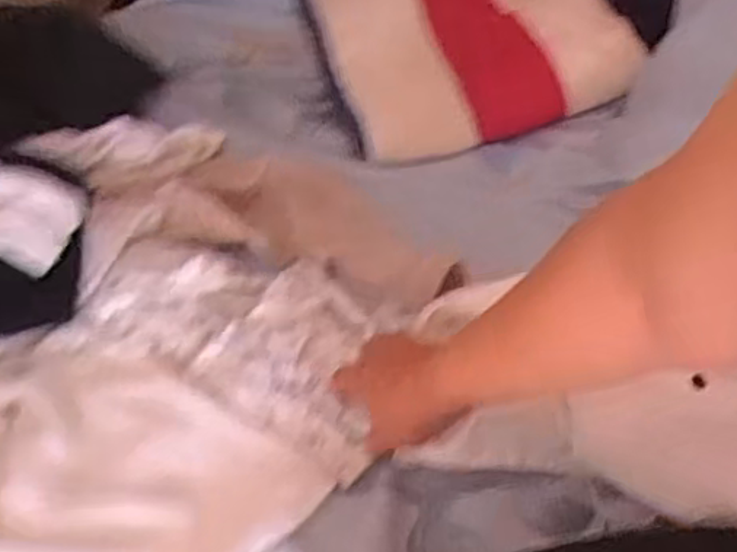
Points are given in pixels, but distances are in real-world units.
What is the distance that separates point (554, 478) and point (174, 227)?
1.371 feet

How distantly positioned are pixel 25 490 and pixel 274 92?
510mm

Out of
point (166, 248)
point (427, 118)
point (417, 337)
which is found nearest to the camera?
point (417, 337)

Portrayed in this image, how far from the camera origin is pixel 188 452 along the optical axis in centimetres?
65.9

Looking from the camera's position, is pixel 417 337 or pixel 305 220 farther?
pixel 305 220

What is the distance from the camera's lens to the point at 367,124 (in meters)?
0.919

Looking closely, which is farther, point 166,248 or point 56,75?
point 56,75

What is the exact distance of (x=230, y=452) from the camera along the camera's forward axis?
0.665 metres

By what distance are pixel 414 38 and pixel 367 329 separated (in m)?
0.386

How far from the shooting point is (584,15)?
0.939 meters

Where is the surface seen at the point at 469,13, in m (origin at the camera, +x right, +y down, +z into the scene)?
(0.117, -0.299, 0.957)

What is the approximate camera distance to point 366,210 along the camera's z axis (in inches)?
32.82

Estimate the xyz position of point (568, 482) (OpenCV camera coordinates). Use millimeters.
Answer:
(147, 150, 609)

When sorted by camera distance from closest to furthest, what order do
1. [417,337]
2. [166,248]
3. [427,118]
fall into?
[417,337] → [166,248] → [427,118]

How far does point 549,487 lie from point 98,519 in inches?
12.10

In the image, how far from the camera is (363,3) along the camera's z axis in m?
0.971

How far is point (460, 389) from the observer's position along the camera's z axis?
1.733 feet

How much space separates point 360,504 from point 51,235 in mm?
329

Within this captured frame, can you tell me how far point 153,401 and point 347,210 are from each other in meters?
0.255

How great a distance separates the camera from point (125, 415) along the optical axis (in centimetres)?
67.7

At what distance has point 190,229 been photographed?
80.9 centimetres

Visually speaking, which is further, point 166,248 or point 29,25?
point 29,25

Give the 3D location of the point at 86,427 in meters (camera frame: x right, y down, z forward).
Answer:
(-0.194, 0.107, 0.670)
